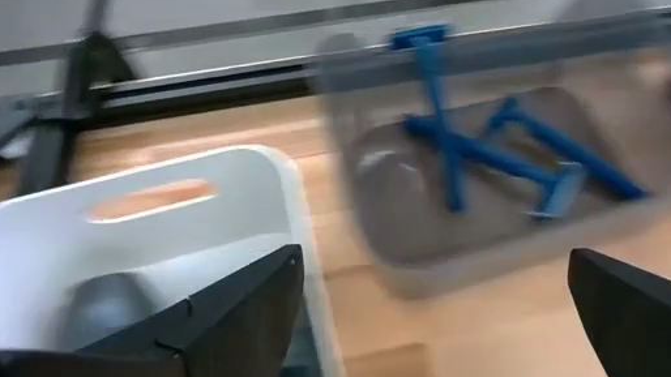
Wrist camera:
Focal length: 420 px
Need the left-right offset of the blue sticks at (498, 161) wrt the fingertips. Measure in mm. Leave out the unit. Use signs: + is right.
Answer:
50
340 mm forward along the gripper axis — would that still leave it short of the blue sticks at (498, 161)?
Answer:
no
